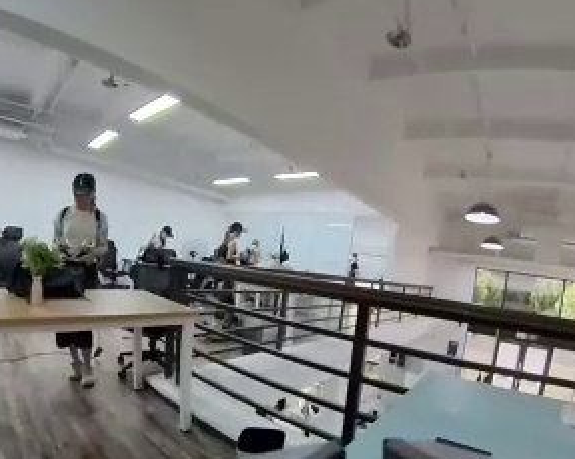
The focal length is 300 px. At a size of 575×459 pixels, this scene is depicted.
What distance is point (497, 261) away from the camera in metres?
4.953

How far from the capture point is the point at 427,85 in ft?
10.938

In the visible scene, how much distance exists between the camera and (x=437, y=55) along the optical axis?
285.9 cm

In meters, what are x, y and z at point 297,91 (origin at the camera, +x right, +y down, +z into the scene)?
(0.056, -1.297, 2.825)

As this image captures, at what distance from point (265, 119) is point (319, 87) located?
0.801 m

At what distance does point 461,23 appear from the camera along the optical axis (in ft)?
7.616

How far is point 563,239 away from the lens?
420.3 centimetres

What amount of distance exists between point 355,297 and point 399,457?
1.171 m

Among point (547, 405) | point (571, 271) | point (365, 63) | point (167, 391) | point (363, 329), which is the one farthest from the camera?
point (571, 271)

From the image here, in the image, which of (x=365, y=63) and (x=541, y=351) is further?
(x=541, y=351)

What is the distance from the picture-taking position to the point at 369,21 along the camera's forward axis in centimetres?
268.0

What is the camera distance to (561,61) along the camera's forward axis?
6.786ft

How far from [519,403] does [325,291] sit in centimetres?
89.7

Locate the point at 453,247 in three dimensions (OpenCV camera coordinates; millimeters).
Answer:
(3335, 274, 5485)

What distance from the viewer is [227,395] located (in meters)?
1.823

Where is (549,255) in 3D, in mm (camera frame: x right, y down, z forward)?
(4924, 288, 4343)

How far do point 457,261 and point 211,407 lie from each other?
5461mm

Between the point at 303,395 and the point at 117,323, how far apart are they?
0.930m

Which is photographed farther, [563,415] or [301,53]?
[301,53]

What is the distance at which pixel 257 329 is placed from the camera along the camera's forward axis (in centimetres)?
302.3

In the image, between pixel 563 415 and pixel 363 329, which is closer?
pixel 563 415

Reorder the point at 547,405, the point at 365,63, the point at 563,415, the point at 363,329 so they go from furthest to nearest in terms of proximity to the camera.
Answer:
the point at 365,63, the point at 363,329, the point at 547,405, the point at 563,415

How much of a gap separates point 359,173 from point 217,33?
7.769 ft
